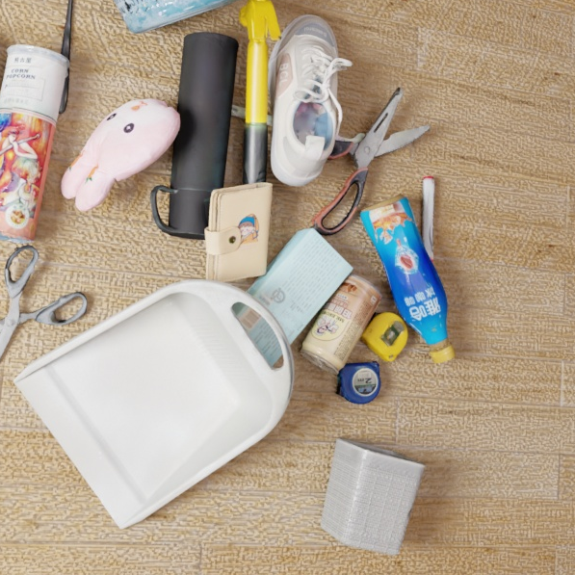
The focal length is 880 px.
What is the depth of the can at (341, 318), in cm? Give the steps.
Edge pixels: (366, 279), (316, 365)
Physical span across the view: about 12.4 cm
Apparent span = sqrt((366 - 316)^2 + (365 - 279)^2) = 99 px
Distance = focal length * physical span / apparent span = 880 * 12.4 / 99 = 110.2 cm
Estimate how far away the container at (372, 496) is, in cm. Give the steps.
Edge pixels: (381, 448), (352, 548)
Physical span across the view: about 12.6 cm
Apparent span = sqrt((381 - 352)^2 + (548 - 448)^2) = 104 px
Distance = focal length * physical span / apparent span = 880 * 12.6 / 104 = 106.6 cm
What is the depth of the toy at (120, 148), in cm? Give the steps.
Edge pixels: (62, 194), (173, 107)
Physical span across the view: about 16.2 cm
Apparent span = sqrt((173 - 62)^2 + (194 - 107)^2) = 141 px
Distance = focal length * physical span / apparent span = 880 * 16.2 / 141 = 101.1 cm
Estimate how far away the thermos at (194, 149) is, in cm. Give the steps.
Edge pixels: (220, 34), (177, 236)
Physical span across the view: about 24.8 cm
Apparent span = sqrt((220 - 177)^2 + (236 - 34)^2) = 207 px
Distance = focal length * physical span / apparent span = 880 * 24.8 / 207 = 105.4 cm
